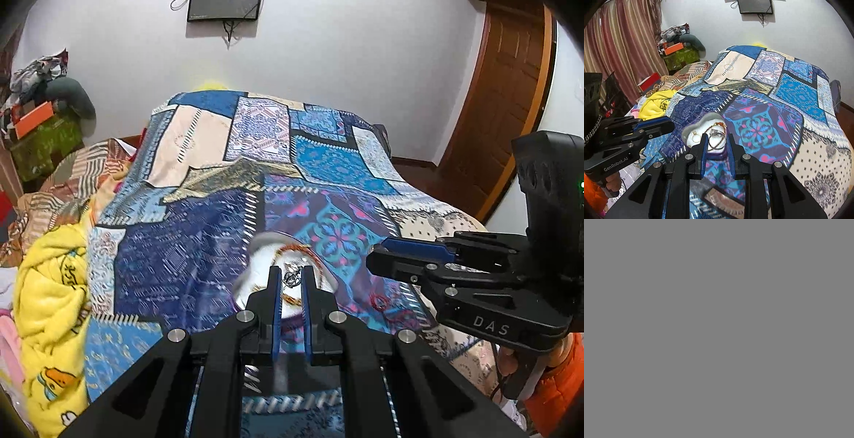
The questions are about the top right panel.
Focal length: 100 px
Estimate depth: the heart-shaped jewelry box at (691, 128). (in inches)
approx. 8.7in

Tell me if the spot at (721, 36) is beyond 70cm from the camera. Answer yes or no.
yes

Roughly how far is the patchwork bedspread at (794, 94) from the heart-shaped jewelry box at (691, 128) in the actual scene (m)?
approx. 0.427m

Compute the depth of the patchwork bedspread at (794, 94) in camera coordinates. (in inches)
approx. 13.7in

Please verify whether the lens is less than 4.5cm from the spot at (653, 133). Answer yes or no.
no

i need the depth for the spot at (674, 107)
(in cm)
approx. 36.6cm

